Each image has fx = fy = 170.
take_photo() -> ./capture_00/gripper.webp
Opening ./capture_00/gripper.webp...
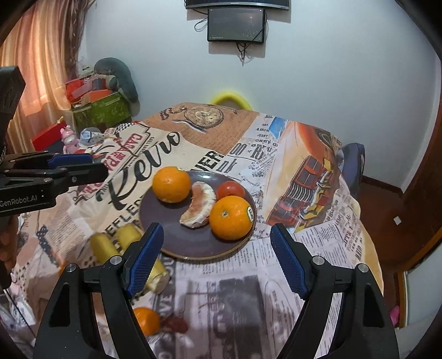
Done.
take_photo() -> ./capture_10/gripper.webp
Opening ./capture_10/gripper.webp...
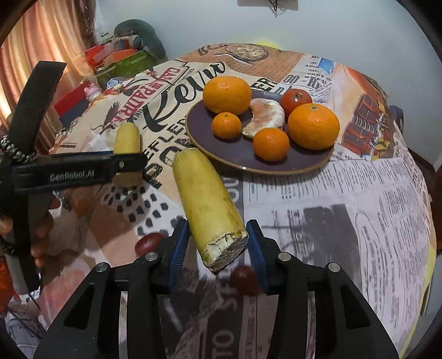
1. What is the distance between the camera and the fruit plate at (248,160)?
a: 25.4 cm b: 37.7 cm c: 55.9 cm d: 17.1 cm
d
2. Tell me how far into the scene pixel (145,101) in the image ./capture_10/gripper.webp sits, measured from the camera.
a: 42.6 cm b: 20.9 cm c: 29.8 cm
c
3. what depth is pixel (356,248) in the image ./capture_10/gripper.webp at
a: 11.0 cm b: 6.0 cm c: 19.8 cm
a
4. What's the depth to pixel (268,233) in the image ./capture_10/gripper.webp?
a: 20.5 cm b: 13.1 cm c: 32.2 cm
b
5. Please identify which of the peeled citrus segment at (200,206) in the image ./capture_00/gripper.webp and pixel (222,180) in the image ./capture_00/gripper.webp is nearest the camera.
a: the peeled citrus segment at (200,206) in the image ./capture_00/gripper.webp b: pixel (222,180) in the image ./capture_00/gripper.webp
a
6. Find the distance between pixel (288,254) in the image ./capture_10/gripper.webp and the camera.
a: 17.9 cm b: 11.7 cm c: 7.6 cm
c
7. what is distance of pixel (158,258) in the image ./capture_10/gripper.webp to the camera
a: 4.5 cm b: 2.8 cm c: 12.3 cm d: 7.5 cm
d
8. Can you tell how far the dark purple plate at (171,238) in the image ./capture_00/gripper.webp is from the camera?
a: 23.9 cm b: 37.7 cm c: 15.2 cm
a
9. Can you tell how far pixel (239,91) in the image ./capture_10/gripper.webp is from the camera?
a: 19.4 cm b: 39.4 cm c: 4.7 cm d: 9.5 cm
a
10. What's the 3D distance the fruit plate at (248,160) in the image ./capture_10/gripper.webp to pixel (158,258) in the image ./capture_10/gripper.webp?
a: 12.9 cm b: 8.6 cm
a
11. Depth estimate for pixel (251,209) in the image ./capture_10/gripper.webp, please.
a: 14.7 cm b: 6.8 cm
a
